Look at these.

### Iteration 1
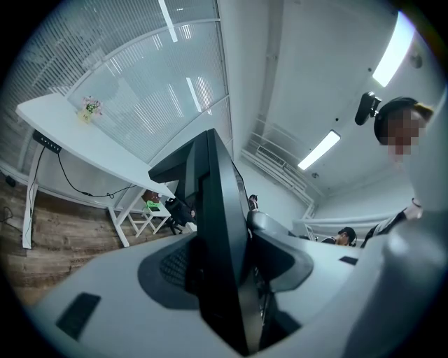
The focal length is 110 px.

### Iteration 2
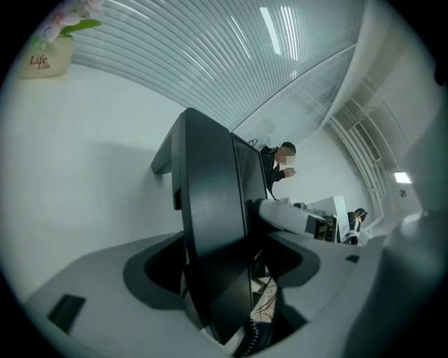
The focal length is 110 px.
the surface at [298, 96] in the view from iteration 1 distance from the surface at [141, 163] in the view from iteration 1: 2.69 m.
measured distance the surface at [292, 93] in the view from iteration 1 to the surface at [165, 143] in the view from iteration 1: 2.36 m.
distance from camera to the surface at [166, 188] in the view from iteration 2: 0.20 m.
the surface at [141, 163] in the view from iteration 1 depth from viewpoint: 0.93 m.
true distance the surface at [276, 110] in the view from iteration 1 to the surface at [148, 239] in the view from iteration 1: 3.38 m.
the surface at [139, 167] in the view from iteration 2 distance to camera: 0.17 m.
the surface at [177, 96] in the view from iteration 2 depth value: 0.35 m.
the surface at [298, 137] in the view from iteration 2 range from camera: 1.72 m.
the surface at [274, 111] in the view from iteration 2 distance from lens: 0.72 m.
